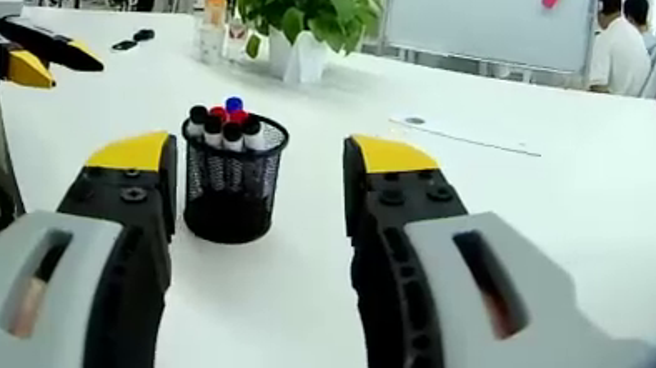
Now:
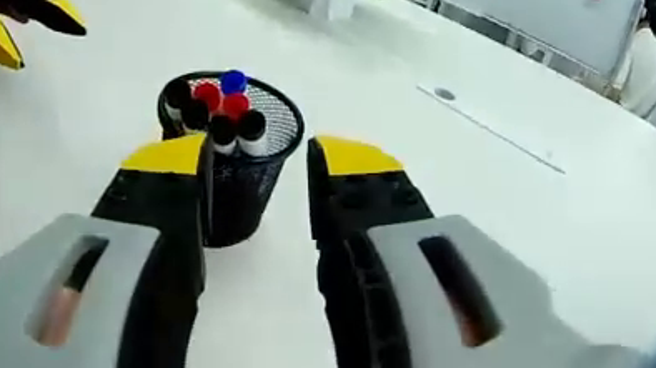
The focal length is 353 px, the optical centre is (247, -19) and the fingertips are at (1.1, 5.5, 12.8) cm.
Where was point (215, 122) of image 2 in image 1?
[226, 127]
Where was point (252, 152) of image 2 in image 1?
[254, 147]
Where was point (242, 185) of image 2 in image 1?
[247, 180]
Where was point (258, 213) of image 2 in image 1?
[267, 211]
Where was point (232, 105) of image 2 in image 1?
[236, 117]
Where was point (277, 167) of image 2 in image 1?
[275, 162]
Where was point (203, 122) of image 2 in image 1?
[219, 129]
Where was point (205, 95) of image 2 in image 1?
[217, 114]
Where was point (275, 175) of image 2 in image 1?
[275, 171]
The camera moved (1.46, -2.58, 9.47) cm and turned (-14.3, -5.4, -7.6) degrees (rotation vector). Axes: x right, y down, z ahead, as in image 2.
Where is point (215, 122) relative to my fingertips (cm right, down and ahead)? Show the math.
In image 1: (226, 127)
Lens distortion: small
Corrected for the turn = (226, 127) rotated by (14.3, 5.4, 7.6) degrees = (247, 30)
Shift in y = 30 - 122 = -92 px
Pixels from centre = 30 - (-19) = 49 px
Depth = (focal length × move down - pixels from centre × move ahead) / shift = (353 × (-2.58) - 49 × 9.47) / (-92) = (-910.74 - 464.03) / (-92) = -1374.77 / (-92) = 14.9 cm
Right of the camera ≈ -1.5 cm
Down from the camera ≈ 6.4 cm
Offset = (right, down, depth) - fingertips = (-1.5, 6.4, 14.9) - (1.1, 5.5, 12.8) = (-2.6, 0.9, 2.1) cm
Is that point where the fingertips would close? no
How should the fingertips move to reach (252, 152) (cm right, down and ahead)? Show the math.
In image 1: (254, 147)
Lens distortion: large, but it mostly cancels out here
Corrected for the turn = (254, 147) rotated by (14.3, 5.4, 7.6) degrees = (271, 51)
Shift in y = 51 - 152 = -101 px
Pixels from centre = 51 - (-19) = 70 px
Depth = (focal length × move down - pixels from centre × move ahead) / shift = (353 × (-2.58) - 70 × 9.47) / (-101) = (-910.74 - 662.9) / (-101) = -1573.64 / (-101) = 15.6 cm
Right of the camera ≈ 0.2 cm
Down from the camera ≈ 8.3 cm
Offset = (right, down, depth) - fingertips = (0.2, 8.3, 15.6) - (1.1, 5.5, 12.8) = (-0.9, 2.8, 2.8) cm
Is that point where the fingertips would close? no
